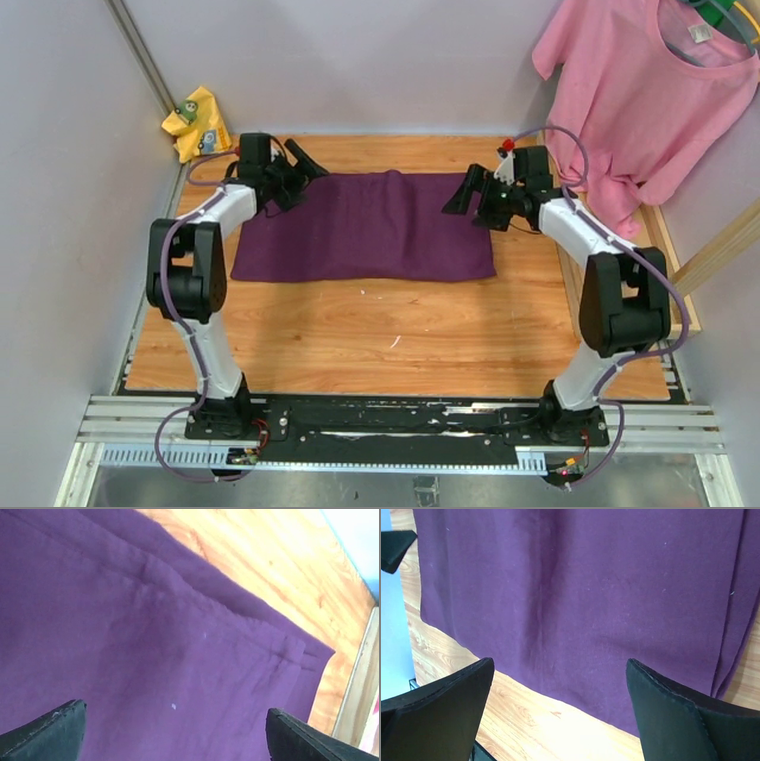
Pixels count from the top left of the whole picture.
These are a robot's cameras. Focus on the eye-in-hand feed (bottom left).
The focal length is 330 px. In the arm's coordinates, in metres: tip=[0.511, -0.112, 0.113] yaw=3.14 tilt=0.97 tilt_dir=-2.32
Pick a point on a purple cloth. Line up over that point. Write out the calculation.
Purple cloth: at (112, 633)
Where the gripper would land: (93, 680)
Offset right in the image ≈ 0.015 m
Offset up in the image ≈ 0.028 m
Image right, in the arm's axes = (cos(yaw), sin(yaw)) = (cos(3.14), sin(3.14)) = (-1.000, 0.002)
Image up, in the arm's axes = (-sin(yaw), cos(yaw)) = (-0.002, -1.000)
Move = offset right × image right + offset up × image up = 0.015 × (-1.000, 0.002) + 0.028 × (-0.002, -1.000) = (-0.015, -0.028) m
Goal = tip + move = (0.511, -0.112) + (-0.015, -0.028) = (0.496, -0.140) m
Distance to move = √((-0.015)² + (-0.028)²) = 0.032 m
Lined up already (within 0.02 m)? 0.032 ≥ 0.02, so no
